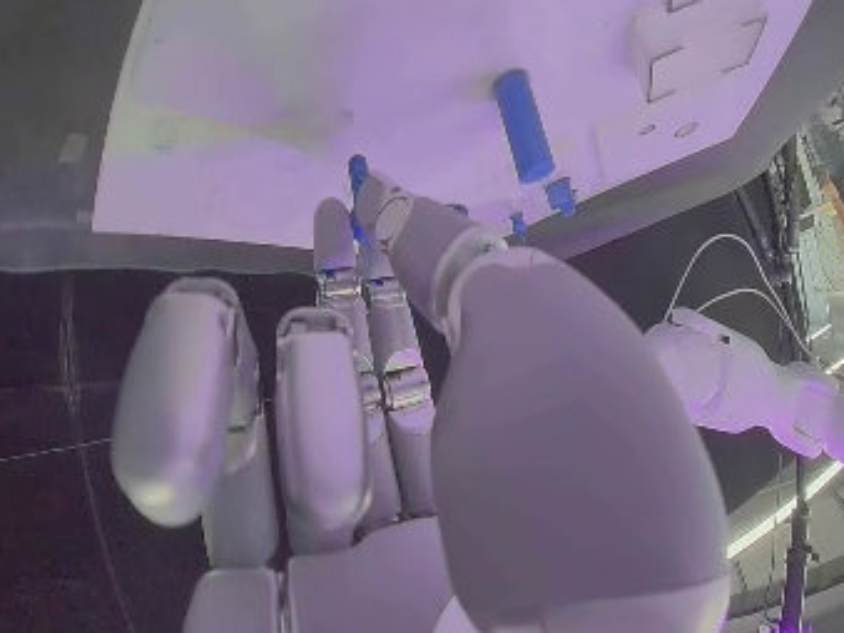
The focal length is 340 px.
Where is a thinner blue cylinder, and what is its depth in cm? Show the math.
Pixel: (511, 90)
Endpoints: (507, 74), (539, 181)
Size in the image = sqrt((539 - 507)^2 + (181 - 74)^2) = 112 px
Physical size: about 4.3 cm
Distance from the camera = focal length * physical size / size in the image = 340 * 4.3 / 112 = 13.1 cm
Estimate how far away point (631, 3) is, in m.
0.116
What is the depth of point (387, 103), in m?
0.145
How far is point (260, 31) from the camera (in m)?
0.086
